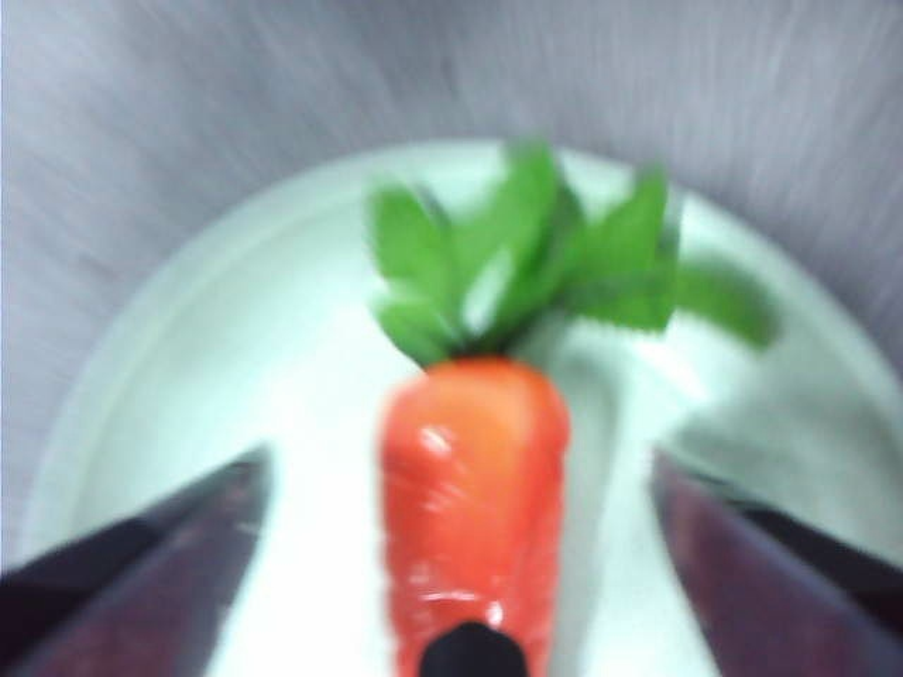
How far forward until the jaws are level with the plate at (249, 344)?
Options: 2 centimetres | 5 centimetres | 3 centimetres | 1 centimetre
5 centimetres

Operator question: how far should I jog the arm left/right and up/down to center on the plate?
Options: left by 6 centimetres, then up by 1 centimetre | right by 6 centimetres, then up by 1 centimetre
left by 6 centimetres, then up by 1 centimetre

